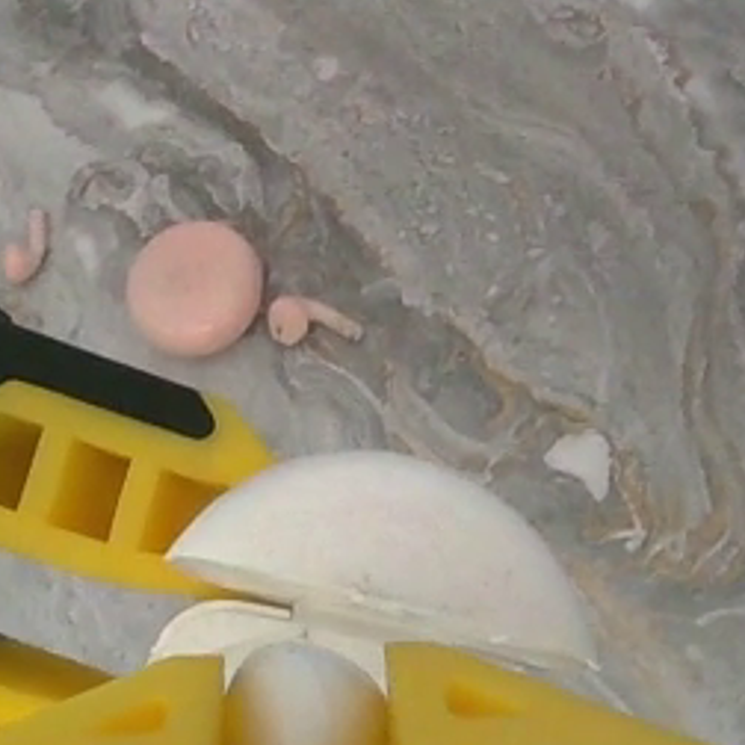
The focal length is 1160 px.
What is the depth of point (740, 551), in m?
0.329
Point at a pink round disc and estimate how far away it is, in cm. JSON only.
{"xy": [193, 285], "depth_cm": 40.2}
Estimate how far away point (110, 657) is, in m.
0.375
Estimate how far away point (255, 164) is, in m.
0.436
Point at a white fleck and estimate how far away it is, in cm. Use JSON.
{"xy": [580, 453], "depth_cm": 35.5}
